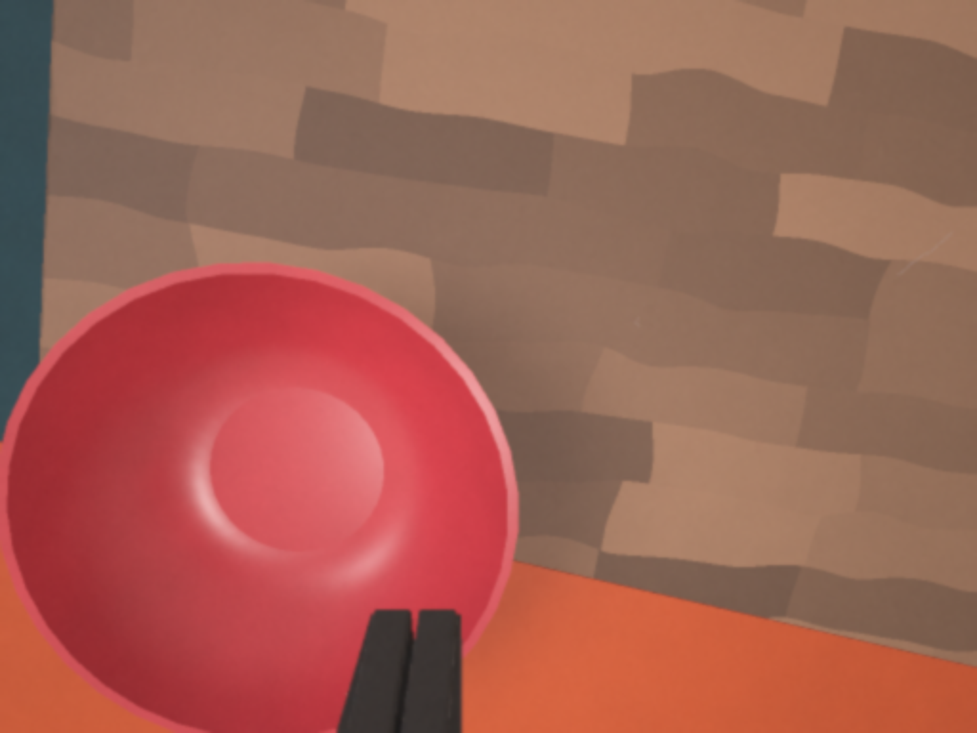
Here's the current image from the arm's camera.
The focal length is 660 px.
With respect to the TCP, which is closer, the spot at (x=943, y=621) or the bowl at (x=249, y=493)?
The bowl.
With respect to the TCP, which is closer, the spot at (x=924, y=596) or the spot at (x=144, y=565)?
The spot at (x=144, y=565).
